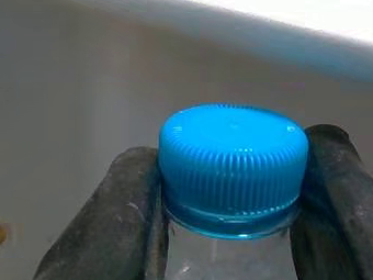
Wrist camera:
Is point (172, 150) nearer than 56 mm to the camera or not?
No
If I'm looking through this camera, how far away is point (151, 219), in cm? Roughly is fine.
7 cm
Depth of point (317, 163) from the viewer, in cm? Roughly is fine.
8 cm
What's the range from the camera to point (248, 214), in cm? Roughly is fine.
8 cm
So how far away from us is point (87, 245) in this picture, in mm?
62 mm
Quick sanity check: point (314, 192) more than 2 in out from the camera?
Yes
